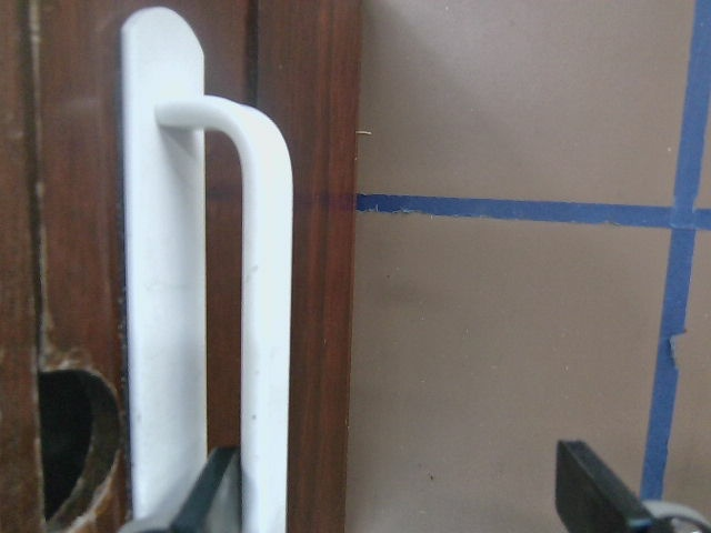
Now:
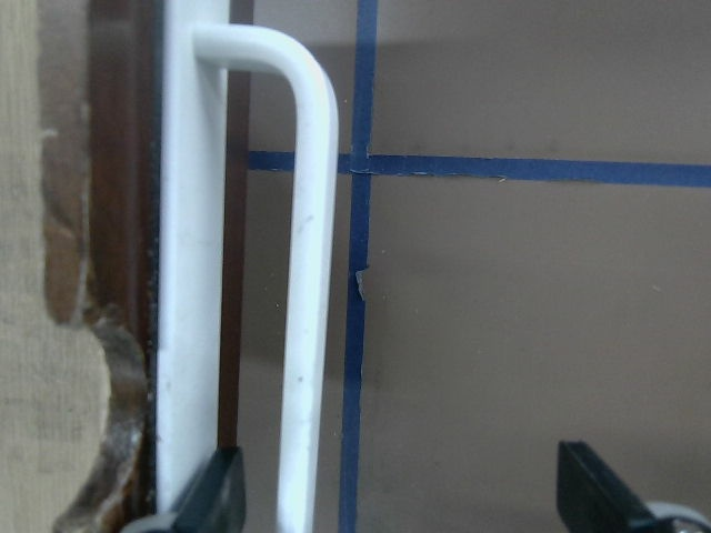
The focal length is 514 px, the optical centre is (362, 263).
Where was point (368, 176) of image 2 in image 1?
[692, 231]
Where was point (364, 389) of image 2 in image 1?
[670, 464]
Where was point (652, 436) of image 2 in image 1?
out of view
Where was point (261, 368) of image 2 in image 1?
[543, 433]
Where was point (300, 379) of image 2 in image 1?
moved
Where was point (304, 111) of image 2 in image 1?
moved
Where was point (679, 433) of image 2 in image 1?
out of view
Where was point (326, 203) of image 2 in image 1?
moved
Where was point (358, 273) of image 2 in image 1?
[672, 338]
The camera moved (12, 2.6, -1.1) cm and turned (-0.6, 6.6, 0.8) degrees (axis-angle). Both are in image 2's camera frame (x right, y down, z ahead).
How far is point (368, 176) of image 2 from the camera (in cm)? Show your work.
Same point in image 1: (692, 231)
Lens distortion: small
With the camera's turn undone = (692, 231) rotated by (0.6, -6.6, -0.8) degrees = (614, 224)
Shift in x = 614 - 368 = 246 px
Pixels from centre = 614 - 362 = 252 px
Depth = (focal length * move right - pixels from centre * move ahead) / shift = (514 * 12 - 252 * (-1.1)) / 246 = (6168 - (-277.2)) / 246 = 6445.2 / 246 = 26.2 cm
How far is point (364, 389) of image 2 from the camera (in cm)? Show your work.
Same point in image 1: (670, 464)
Lens distortion: small
With the camera's turn undone = (670, 464) rotated by (0.6, -6.6, -0.8) degrees = (596, 443)
Shift in x = 596 - 364 = 232 px
Pixels from centre = 596 - 362 = 234 px
Depth = (focal length * move right - pixels from centre * move ahead) / shift = (514 * 12 - 234 * (-1.1)) / 232 = (6168 - (-257.4)) / 232 = 6425.4 / 232 = 27.7 cm
